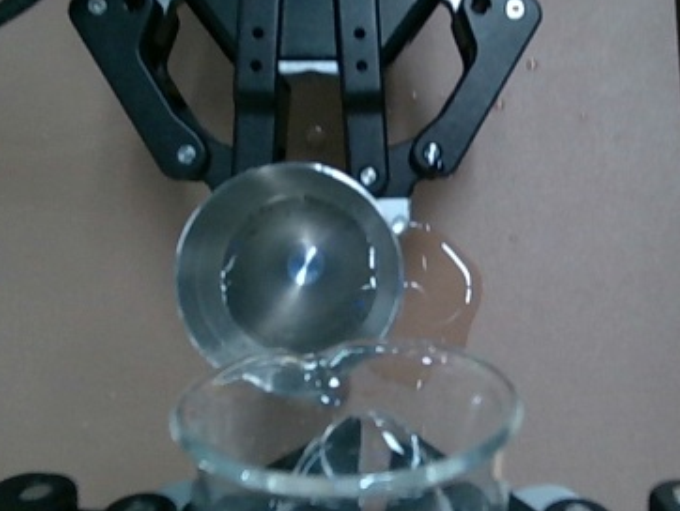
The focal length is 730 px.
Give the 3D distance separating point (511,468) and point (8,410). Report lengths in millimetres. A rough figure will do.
about 190 mm
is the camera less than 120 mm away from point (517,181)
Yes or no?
no
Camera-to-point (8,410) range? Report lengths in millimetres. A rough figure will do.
about 297 mm
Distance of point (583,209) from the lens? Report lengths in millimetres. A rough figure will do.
about 273 mm
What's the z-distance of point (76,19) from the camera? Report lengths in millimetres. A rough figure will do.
about 179 mm
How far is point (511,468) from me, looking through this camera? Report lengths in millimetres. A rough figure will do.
about 268 mm
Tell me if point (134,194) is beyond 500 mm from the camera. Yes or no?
no
